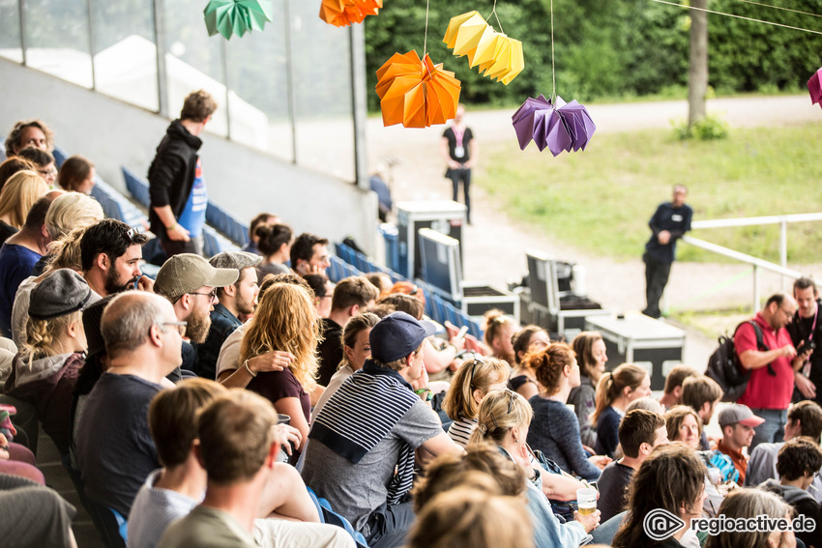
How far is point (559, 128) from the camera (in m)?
8.359
